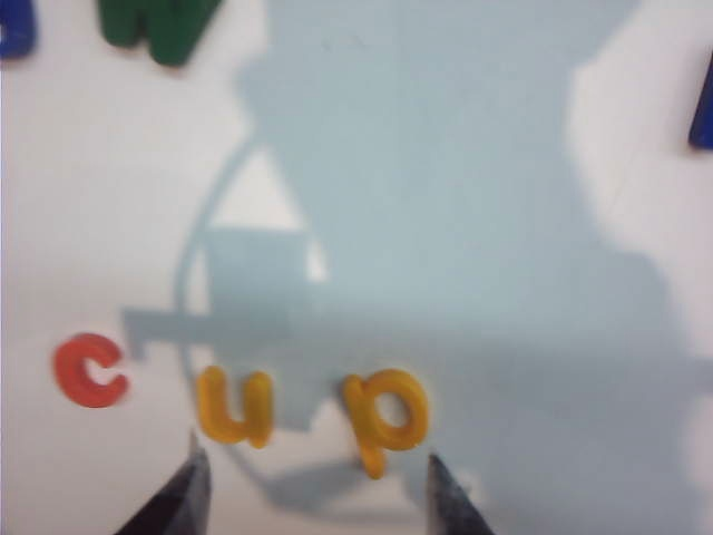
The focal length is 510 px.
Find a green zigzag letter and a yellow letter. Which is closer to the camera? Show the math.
Green zigzag letter: pixel (172, 22), depth: about 12.1 cm
Yellow letter: pixel (374, 434), depth: about 14.9 cm
Compare the depths: 12.1 < 14.9
Answer: green zigzag letter
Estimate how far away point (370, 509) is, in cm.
16.1
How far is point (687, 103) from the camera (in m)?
0.11
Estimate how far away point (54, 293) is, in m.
0.16
